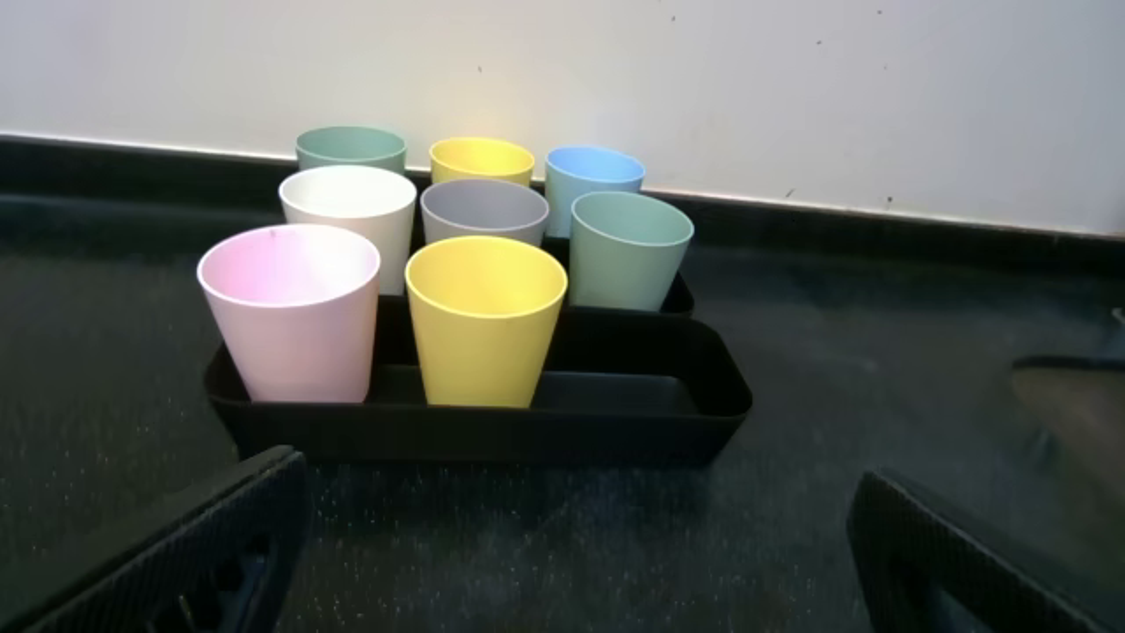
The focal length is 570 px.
[request] Is the list [the green cup at x=638, y=264, the white cup at x=357, y=199] already sorted by image x from largest to smallest, with x growing rightward?
1: yes
2: no
[reply] 1
[request] Suppose the green cup at x=638, y=264 stays put and the white cup at x=357, y=199 is blown away from it. Would the white cup at x=357, y=199 drift to the right in the photo?
1: yes
2: no
[reply] 2
